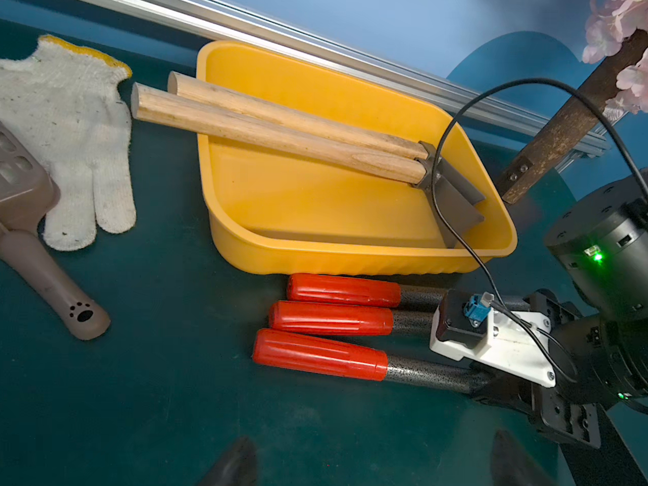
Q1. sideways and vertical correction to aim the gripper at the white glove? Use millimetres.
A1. Move the gripper 275 mm left and 65 mm up.

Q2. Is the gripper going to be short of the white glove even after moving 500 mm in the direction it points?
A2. no

